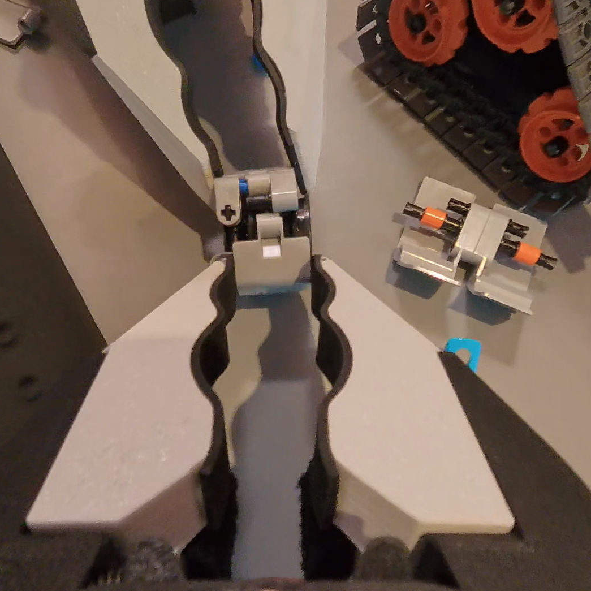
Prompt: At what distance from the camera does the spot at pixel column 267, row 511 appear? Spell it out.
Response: sixteen centimetres

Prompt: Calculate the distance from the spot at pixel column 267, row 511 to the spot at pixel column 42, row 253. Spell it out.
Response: thirteen centimetres

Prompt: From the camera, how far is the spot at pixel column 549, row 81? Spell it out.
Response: twenty-one centimetres

